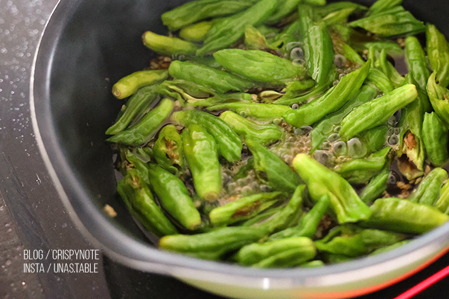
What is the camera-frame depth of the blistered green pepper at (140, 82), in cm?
67.9
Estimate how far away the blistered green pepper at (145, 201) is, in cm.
64.0
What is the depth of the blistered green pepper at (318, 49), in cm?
68.3
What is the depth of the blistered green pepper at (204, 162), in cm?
64.7
